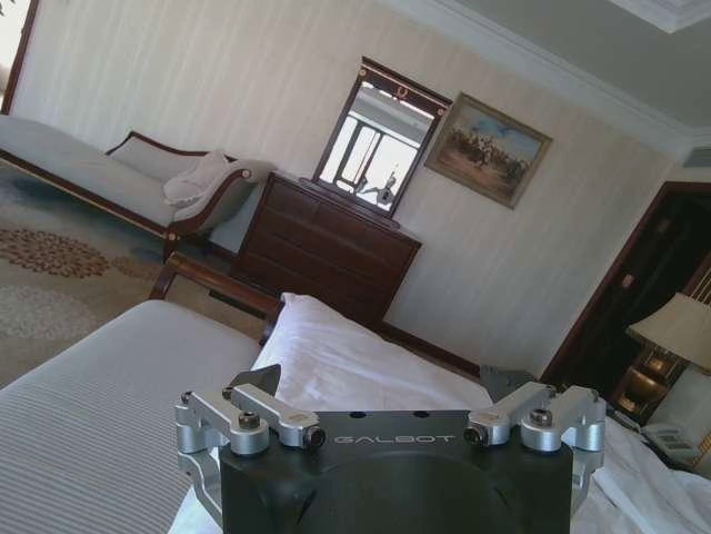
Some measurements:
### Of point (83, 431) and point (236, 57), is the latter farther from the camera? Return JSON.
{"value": true}

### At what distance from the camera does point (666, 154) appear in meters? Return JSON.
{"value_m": 3.39}

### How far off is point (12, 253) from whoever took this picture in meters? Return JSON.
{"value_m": 2.25}

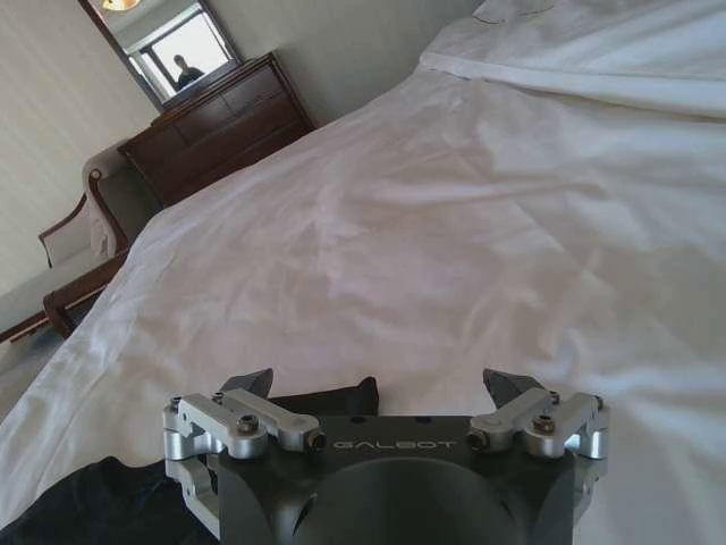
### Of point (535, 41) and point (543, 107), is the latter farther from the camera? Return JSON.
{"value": false}

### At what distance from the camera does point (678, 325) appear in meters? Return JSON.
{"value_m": 0.29}

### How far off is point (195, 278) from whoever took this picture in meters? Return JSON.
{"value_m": 0.84}

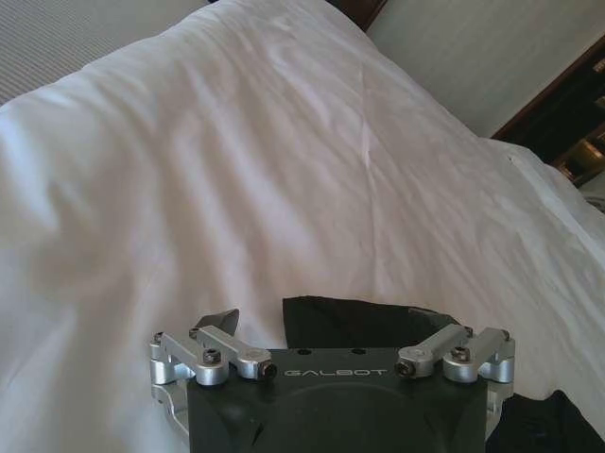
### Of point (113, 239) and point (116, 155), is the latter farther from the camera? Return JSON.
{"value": true}

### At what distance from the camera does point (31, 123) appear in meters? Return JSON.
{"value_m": 0.24}

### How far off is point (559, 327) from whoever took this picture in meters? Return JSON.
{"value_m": 0.53}

